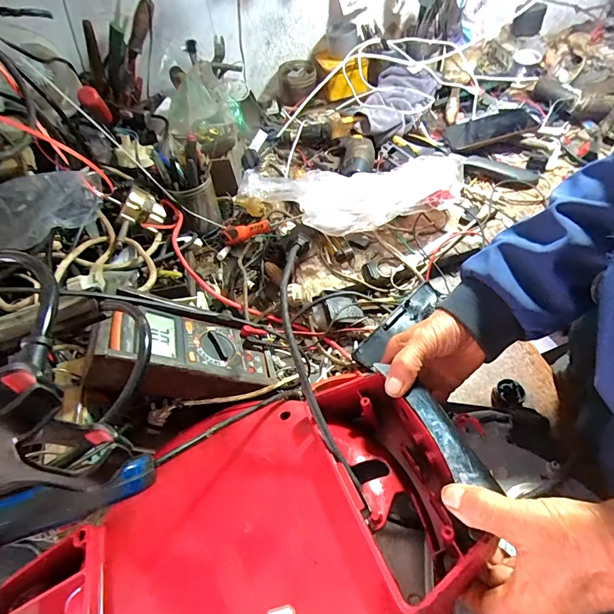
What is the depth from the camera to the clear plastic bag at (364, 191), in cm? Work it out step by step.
Edges: (239, 195), (461, 177)
Actual span across the line of sight: about 34.0 cm
Apparent span = sqrt((461 - 239)^2 + (195 - 177)^2) = 223 px
Focal length: about 380 px
Distance = focal length * actual span / apparent span = 380 * 34.0 / 223 = 57.9 cm
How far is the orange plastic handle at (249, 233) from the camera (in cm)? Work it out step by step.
Edges: (223, 238), (270, 227)
Actual span across the line of sight: about 8.2 cm
Apparent span = sqrt((270 - 223)^2 + (238 - 227)^2) = 48 px
Distance = focal length * actual span / apparent span = 380 * 8.2 / 48 = 64.9 cm
